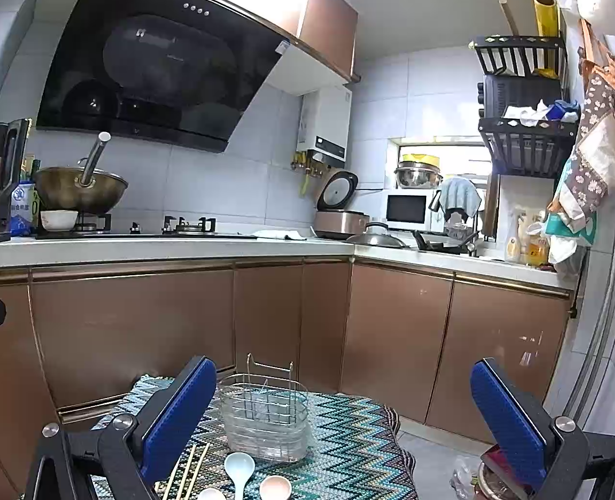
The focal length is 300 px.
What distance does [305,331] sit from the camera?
43.13 inches

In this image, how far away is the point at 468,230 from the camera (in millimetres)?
1373

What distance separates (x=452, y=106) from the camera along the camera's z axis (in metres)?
1.512

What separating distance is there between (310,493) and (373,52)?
7.661 feet

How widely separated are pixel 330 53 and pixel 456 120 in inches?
33.22

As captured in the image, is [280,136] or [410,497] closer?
[410,497]

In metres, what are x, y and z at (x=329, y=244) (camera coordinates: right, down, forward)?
(0.082, -0.021, 1.132)

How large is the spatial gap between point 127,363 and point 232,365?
33.8 cm

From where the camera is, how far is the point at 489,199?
1.319m

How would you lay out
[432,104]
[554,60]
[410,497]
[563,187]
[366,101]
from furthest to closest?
1. [366,101]
2. [432,104]
3. [554,60]
4. [563,187]
5. [410,497]

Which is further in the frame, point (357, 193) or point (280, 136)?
point (357, 193)

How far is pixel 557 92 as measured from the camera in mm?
750

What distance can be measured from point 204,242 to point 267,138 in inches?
39.76

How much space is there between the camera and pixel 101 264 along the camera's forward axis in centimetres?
54.3

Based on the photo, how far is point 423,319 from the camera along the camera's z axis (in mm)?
1059

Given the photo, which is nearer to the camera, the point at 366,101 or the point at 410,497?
the point at 410,497

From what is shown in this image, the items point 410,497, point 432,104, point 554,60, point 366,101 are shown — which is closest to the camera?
point 410,497

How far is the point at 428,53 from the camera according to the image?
157.6 centimetres

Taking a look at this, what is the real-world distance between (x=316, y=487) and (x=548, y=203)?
157.0 centimetres

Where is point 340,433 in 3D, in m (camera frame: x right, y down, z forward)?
(0.057, 0.354, 0.500)

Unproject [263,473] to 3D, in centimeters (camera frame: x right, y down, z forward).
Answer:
(-8.2, 35.2, 37.8)

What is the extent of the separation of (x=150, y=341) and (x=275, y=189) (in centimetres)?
116.6

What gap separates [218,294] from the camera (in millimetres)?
795
